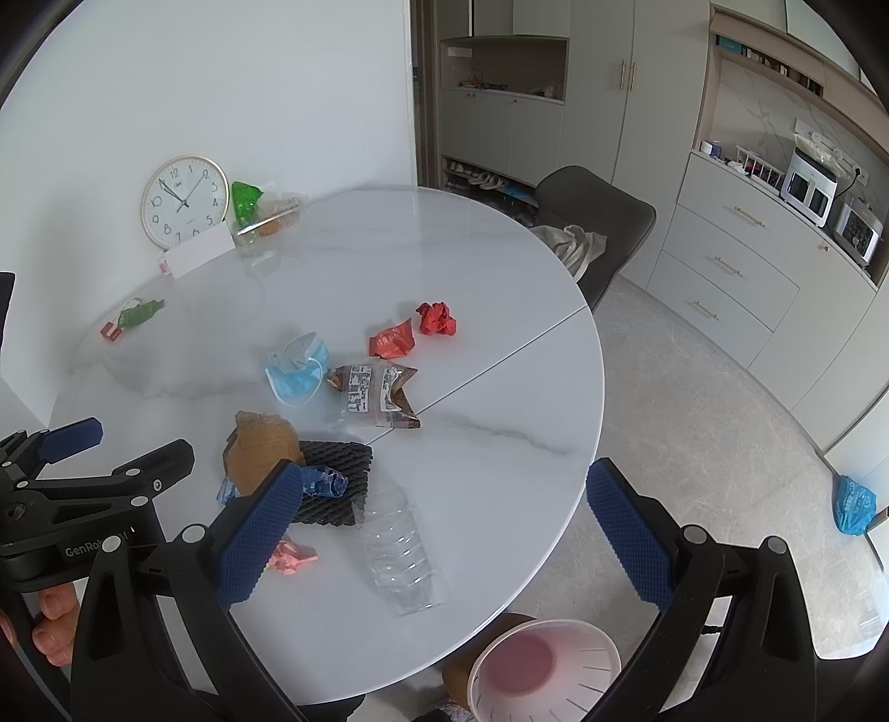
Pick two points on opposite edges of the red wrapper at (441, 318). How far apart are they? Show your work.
Actual size ≈ 4.9 cm
Opposite edges: (421, 318), (455, 318)
Apparent size = 455 - 421 = 34 px
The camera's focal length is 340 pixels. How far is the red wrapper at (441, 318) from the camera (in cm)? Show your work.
Distance = focal length · actual size / apparent size = 340 · 4.9 / 34 = 49.0 cm
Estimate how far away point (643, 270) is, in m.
1.71
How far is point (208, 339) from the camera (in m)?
0.52
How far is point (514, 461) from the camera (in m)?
0.38
